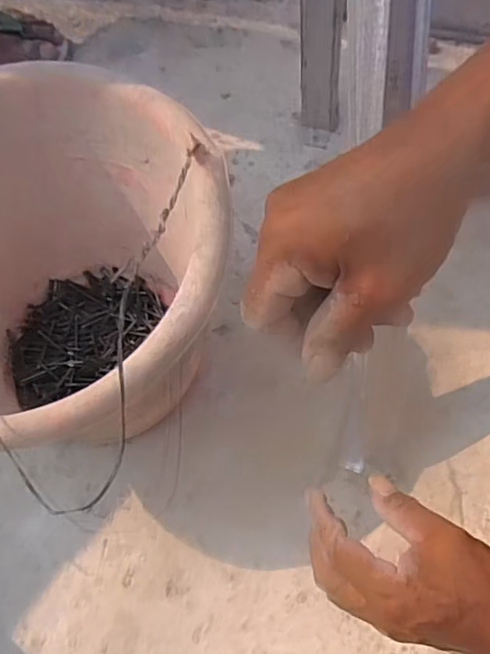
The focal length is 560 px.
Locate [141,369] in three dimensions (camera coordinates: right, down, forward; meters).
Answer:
(-0.057, 0.028, 0.323)

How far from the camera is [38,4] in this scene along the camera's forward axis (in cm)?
87.3

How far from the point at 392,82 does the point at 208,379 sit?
0.965ft

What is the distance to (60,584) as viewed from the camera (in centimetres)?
44.9

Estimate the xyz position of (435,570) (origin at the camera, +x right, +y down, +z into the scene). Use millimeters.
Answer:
(109, 140, 293)

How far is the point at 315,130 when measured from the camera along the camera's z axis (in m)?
0.679

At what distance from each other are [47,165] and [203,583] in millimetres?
372

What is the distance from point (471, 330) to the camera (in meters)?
0.524

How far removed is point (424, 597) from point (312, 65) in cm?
53.6

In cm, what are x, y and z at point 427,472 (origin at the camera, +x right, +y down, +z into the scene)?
(16.0, 13.0, 45.9)

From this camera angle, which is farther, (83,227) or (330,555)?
(83,227)

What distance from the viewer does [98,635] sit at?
0.423 meters

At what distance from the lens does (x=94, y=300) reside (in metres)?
0.568

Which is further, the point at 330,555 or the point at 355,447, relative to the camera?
the point at 355,447

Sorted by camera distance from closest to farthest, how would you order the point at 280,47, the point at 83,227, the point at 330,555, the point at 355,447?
1. the point at 330,555
2. the point at 355,447
3. the point at 83,227
4. the point at 280,47

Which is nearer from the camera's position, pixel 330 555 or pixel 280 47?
pixel 330 555

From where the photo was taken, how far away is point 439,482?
45.4 cm

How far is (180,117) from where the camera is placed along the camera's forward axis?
41.4 centimetres

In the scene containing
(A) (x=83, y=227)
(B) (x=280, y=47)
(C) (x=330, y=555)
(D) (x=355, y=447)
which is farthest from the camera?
(B) (x=280, y=47)

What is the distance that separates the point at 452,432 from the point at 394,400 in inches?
2.30

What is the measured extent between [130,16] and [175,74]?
5.27 inches

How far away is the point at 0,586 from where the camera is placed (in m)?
0.454

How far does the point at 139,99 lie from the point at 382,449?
0.332 meters
